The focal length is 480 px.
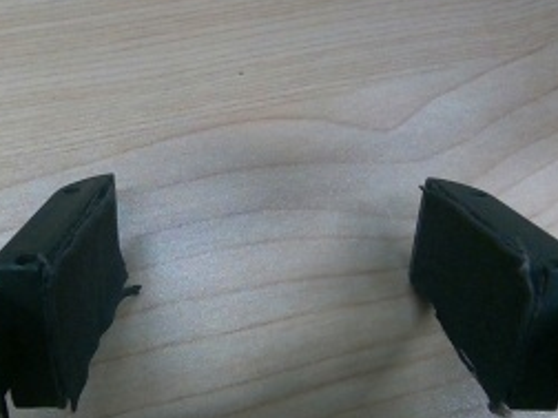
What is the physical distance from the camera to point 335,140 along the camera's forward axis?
15.4 cm

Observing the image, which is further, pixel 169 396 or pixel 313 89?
pixel 313 89

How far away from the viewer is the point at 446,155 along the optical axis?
0.158m

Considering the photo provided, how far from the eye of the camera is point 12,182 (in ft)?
0.427

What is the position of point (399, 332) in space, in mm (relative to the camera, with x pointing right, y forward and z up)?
(32, 135, -33)

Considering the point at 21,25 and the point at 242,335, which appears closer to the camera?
the point at 242,335

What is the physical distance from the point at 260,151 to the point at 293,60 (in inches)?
1.46

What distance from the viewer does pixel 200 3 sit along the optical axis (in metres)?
0.166

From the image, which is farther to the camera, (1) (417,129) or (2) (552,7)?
(2) (552,7)

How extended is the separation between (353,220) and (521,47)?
95mm

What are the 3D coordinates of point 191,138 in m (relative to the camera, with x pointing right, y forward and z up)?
(-0.027, 0.146, 0.022)

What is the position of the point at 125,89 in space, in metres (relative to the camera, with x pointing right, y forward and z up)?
(-0.049, 0.148, 0.038)

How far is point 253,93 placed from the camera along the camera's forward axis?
155 millimetres

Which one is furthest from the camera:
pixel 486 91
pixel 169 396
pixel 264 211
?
pixel 486 91

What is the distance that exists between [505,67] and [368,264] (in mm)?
91

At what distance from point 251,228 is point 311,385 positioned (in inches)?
1.76

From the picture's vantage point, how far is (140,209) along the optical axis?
0.135 m

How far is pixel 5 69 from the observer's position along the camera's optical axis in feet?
0.472

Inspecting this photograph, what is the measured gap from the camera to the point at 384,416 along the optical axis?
0.414ft

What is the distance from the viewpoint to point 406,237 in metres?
0.146

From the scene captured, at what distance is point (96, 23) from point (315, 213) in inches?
3.85

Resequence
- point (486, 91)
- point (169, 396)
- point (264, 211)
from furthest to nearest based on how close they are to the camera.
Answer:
point (486, 91), point (264, 211), point (169, 396)

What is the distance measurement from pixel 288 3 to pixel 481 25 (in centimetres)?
7.0
